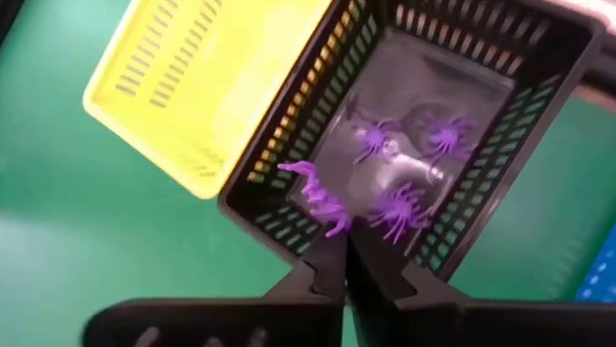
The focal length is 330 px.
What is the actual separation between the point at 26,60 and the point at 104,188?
0.560ft

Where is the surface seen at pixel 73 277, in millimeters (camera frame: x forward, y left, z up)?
(281, 202, -89)

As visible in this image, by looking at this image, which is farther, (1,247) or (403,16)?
(1,247)

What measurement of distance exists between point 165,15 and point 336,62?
0.391 ft

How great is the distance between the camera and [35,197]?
12.25 inches

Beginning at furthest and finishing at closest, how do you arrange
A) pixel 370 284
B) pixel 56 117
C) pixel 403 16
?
pixel 56 117, pixel 403 16, pixel 370 284

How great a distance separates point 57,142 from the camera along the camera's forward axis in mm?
309

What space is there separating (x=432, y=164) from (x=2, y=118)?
423 mm

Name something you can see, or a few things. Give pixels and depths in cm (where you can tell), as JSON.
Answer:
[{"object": "black bin", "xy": [514, 106], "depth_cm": 16.2}, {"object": "purple spider", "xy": [315, 197]}]

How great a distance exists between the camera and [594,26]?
0.123 m

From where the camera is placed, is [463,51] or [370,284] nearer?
[370,284]

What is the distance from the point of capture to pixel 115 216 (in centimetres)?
27.7

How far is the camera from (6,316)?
0.305m

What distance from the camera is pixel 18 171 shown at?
324mm

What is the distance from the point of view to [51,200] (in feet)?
0.991

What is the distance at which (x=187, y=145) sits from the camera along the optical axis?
20.3cm

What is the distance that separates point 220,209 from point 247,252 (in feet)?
0.232

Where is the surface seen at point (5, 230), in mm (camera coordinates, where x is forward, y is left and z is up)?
(325, 300, -57)
